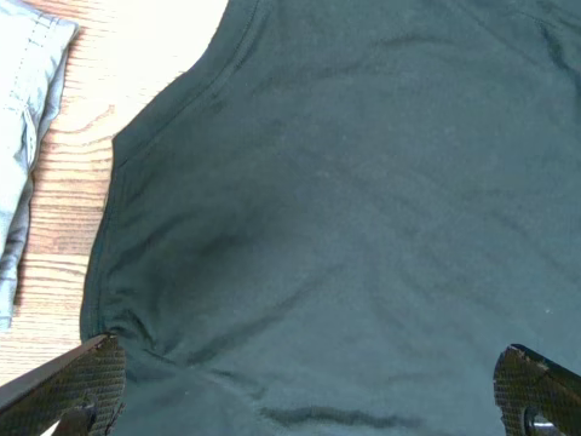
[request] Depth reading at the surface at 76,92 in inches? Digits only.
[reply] 12.0
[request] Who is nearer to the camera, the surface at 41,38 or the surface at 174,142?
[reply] surface at 41,38
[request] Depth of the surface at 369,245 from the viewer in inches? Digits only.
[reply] 13.7
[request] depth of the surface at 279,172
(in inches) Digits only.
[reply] 12.9
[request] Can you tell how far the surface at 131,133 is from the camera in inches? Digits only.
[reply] 12.3
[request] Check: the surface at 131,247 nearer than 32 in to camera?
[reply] yep
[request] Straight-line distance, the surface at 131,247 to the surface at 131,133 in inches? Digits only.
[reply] 3.6
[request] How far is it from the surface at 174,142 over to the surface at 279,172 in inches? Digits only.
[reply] 3.4
